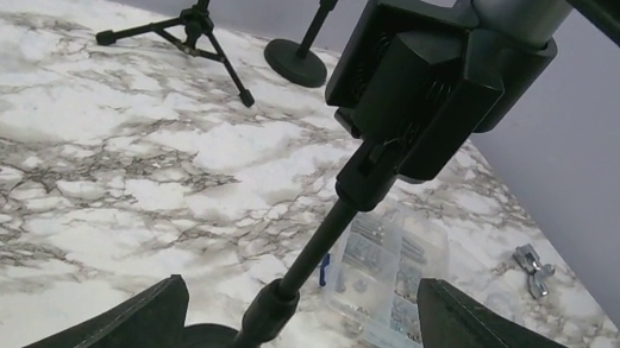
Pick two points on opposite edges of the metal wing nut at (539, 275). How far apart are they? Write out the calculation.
Actual size ≈ 7.8 cm
Edges: (525, 245), (548, 293)
Apparent size = sqrt((548 - 525)^2 + (293 - 245)^2) = 53 px
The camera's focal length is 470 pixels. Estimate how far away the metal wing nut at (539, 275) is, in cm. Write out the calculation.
Distance = focal length * actual size / apparent size = 470 * 7.8 / 53 = 69.2 cm
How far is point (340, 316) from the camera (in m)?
0.477
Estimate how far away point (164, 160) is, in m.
0.496
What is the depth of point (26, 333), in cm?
32.9
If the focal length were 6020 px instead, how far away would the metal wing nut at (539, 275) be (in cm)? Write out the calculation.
Distance = focal length * actual size / apparent size = 6020 * 7.8 / 53 = 886.0 cm
